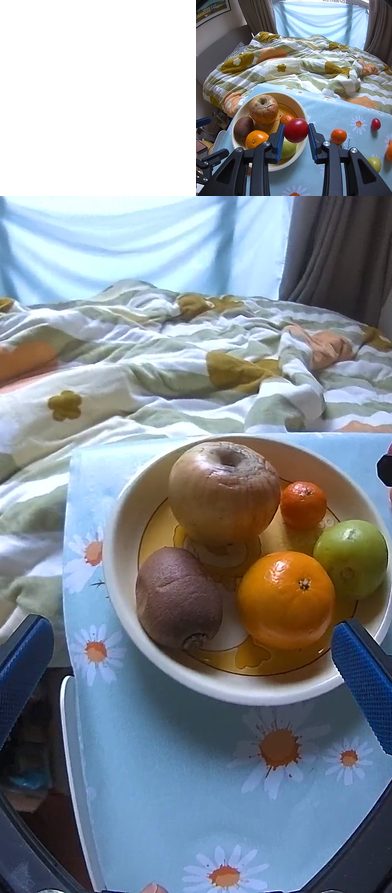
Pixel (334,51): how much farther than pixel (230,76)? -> 5 inches
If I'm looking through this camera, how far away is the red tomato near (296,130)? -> 4 inches
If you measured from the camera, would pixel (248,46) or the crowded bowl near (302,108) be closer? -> the crowded bowl near (302,108)
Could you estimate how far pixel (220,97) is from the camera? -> 24 inches
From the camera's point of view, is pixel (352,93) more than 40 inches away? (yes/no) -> no
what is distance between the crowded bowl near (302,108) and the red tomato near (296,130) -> 4 inches
